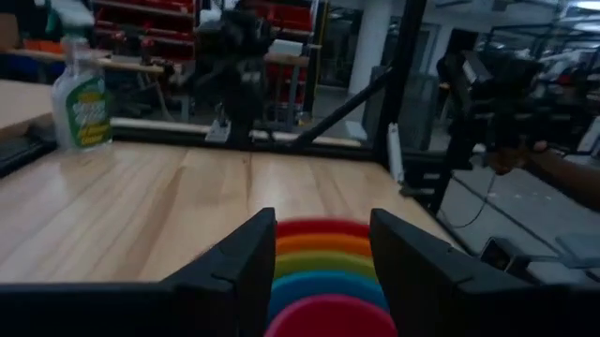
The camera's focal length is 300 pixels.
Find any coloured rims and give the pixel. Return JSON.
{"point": [322, 276]}
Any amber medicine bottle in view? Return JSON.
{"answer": false}
